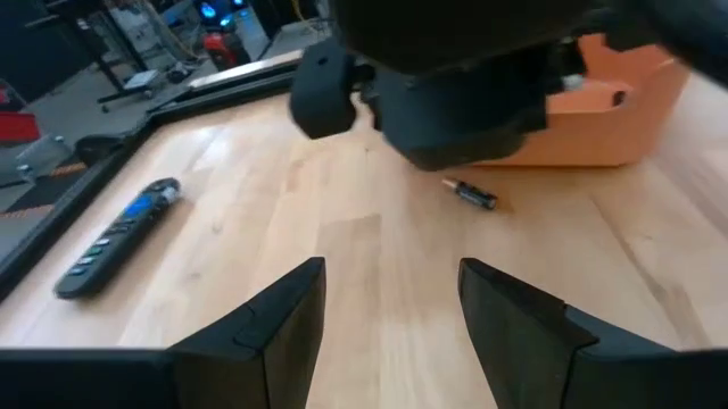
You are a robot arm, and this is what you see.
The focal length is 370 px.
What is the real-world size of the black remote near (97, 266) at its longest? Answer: 13.5 cm
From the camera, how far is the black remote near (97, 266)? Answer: 29.2 cm
